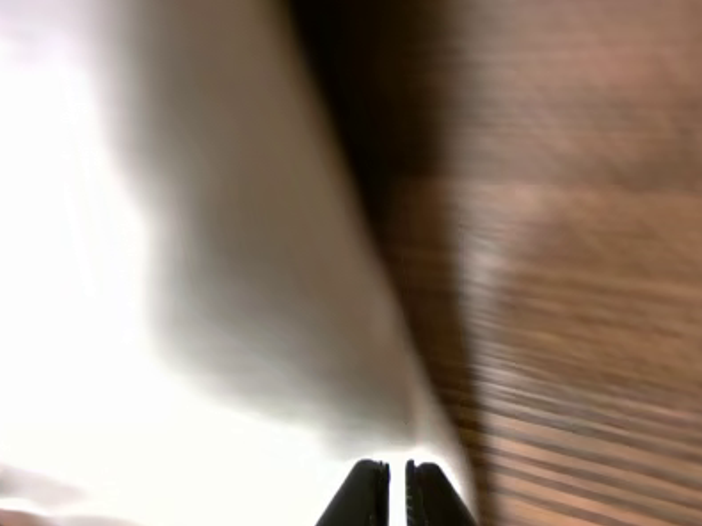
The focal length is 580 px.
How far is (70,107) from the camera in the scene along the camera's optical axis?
131 millimetres

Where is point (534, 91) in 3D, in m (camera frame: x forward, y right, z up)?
(0.079, 0.026, 0.024)

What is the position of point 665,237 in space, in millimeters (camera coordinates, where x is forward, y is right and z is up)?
(78, 44, 4)

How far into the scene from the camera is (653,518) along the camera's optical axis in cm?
10.0

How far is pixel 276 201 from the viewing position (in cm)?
11.1

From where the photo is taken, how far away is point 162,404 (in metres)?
0.17

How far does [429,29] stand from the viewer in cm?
8.4

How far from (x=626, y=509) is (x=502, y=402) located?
3.0cm

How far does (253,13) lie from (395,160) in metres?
0.03

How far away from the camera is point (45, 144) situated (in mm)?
144

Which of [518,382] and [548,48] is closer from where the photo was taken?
[548,48]

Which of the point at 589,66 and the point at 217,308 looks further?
the point at 217,308

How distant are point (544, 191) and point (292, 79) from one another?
1.80 inches

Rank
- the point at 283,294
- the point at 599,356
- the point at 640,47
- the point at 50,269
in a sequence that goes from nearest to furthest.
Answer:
the point at 640,47, the point at 599,356, the point at 283,294, the point at 50,269

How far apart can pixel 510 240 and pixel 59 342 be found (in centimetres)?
16.2

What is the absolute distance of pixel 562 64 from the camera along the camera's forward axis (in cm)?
7.5

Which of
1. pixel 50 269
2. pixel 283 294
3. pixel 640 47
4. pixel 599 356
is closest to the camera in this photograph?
pixel 640 47

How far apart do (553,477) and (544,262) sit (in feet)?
0.15

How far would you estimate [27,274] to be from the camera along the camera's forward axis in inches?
7.26

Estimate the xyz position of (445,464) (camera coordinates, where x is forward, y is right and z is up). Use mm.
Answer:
(121, 20, -43)

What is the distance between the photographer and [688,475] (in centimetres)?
9.2
